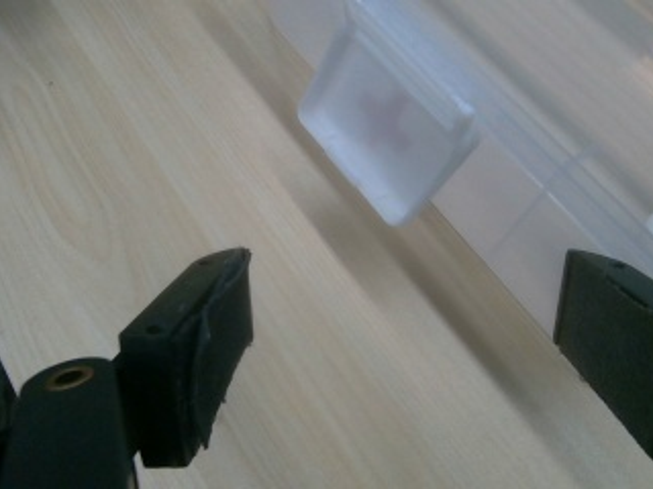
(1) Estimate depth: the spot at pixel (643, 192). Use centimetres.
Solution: 21.9 cm.
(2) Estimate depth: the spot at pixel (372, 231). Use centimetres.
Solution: 22.5 cm.
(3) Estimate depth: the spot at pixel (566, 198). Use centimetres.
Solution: 12.5 cm.
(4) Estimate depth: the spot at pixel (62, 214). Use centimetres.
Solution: 24.2 cm.
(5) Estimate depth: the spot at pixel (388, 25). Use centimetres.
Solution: 14.2 cm.
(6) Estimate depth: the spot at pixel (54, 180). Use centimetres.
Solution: 24.9 cm.
